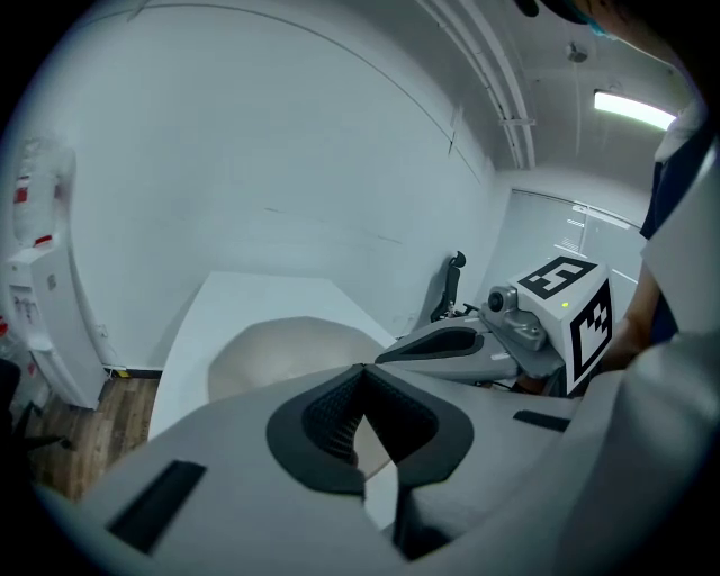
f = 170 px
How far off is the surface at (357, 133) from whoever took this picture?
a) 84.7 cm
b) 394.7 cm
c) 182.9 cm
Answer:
a) 84.7 cm
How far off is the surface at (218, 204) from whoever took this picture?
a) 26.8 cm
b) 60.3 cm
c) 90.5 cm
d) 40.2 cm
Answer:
b) 60.3 cm
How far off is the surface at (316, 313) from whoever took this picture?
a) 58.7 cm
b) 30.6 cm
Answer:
a) 58.7 cm
